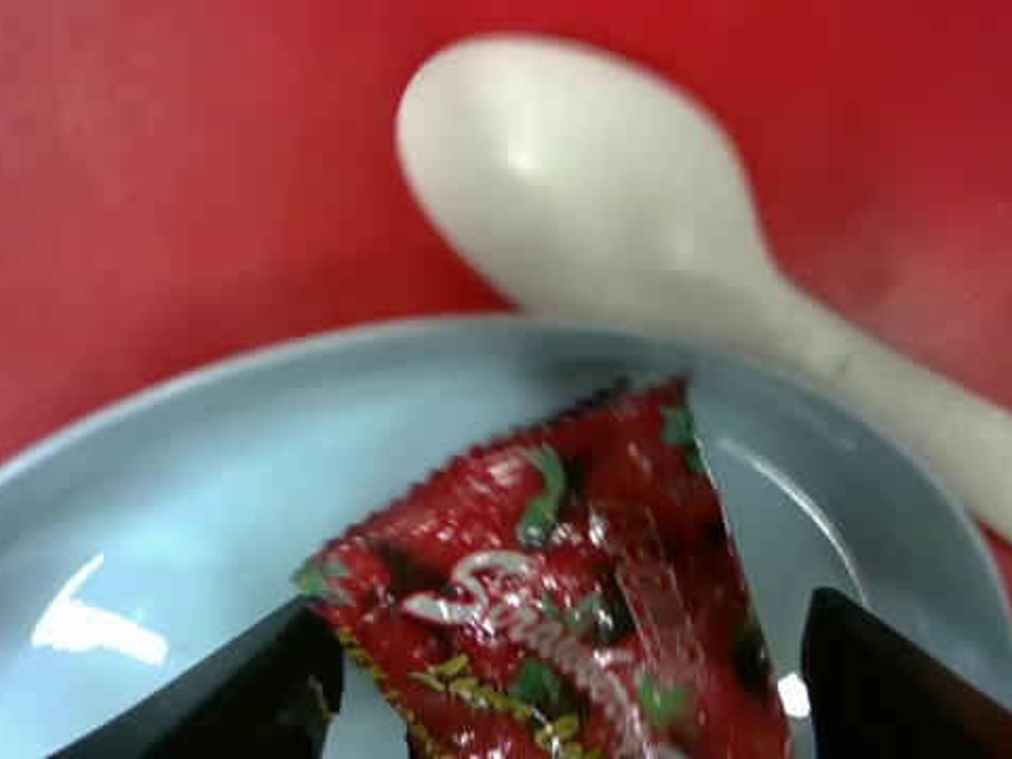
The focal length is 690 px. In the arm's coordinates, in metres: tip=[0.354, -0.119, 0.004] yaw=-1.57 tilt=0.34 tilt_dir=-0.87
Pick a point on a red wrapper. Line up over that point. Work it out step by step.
Red wrapper: at (530, 599)
Where the gripper would land: (570, 623)
Error right in the picture ≈ -0.006 m
Error up in the picture ≈ 0.008 m
Picture right, in the arm's axes = (cos(yaw), sin(yaw)) = (cos(-1.57), sin(-1.57)) = (0.001, -1.000)
Picture up, in the arm's axes = (-sin(yaw), cos(yaw)) = (1.000, 0.001)
Move = error right × picture right + error up × picture up = -0.006 × (0.001, -1.000) + 0.008 × (1.000, 0.001) = (0.008, 0.006) m
Target = tip + move = (0.354, -0.119) + (0.008, 0.006) = (0.362, -0.113) m
Length of the move = √(0.008² + 0.006²) = 0.010 m
Already lined up (within 0.02 m)? 0.010 < 0.02, so yes
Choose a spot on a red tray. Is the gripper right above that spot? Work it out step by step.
Red tray: at (161, 220)
Where the gripper would land: (570, 623)
Error right in the picture ≈ -0.048 m
Error up in the picture ≈ 0.055 m
Picture right, in the arm's axes = (cos(yaw), sin(yaw)) = (cos(-1.57), sin(-1.57)) = (0.001, -1.000)
Picture up, in the arm's axes = (-sin(yaw), cos(yaw)) = (1.000, 0.001)
Move = error right × picture right + error up × picture up = -0.048 × (0.001, -1.000) + 0.055 × (1.000, 0.001) = (0.055, 0.048) m
Target = tip + move = (0.354, -0.119) + (0.055, 0.048) = (0.409, -0.071) m
Length of the move = √(0.055² + 0.048²) = 0.073 m
Lined up (within 0.02 m)? 0.073 ≥ 0.02, so no
